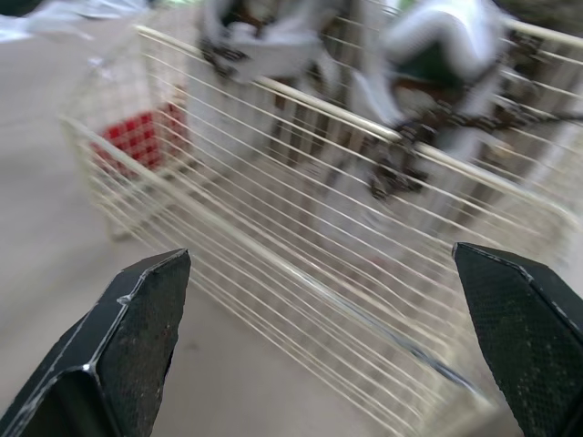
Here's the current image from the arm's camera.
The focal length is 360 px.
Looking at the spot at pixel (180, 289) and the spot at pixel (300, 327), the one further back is the spot at pixel (300, 327).
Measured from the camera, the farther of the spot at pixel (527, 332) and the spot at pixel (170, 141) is the spot at pixel (170, 141).
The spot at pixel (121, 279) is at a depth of 2.9 in.
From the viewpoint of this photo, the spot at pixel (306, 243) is 11.1 in away.
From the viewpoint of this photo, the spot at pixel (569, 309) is 2.5 in away.
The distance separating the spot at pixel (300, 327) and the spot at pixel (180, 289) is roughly 6.1 in.
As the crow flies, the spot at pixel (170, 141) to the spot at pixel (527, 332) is 11.9 in.
